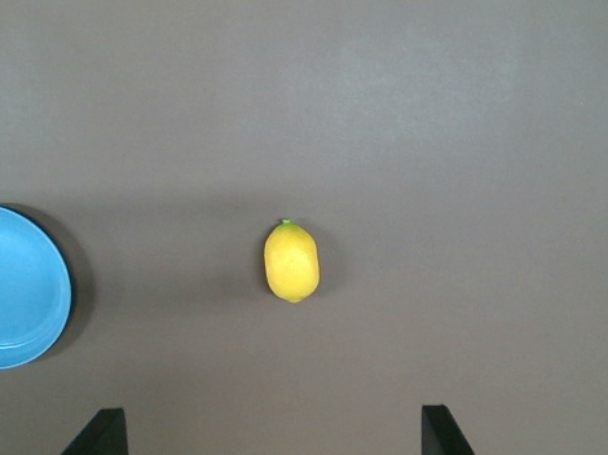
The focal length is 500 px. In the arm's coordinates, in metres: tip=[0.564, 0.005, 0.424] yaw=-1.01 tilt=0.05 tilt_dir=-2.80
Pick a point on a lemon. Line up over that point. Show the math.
Lemon: at (293, 264)
Where the gripper would land: (299, 221)
Error right in the picture ~ -0.005 m
Error up in the picture ~ -0.037 m
Picture right, in the arm's axes = (cos(yaw), sin(yaw)) = (cos(-1.01), sin(-1.01)) = (0.532, -0.847)
Picture up, in the arm's axes = (-sin(yaw), cos(yaw)) = (0.847, 0.532)
Move = error right * picture right + error up * picture up = -0.005 * (0.532, -0.847) + (-0.037) * (0.847, 0.532) = (-0.034, -0.015) m
New position = tip + move = (0.564, 0.005) + (-0.034, -0.015) = (0.530, -0.010) m
Distance to move = sqrt((-0.034)**2 + (-0.015)**2) = 0.037 m
Lined up already (within 0.02 m)? 0.037 >= 0.02, so no
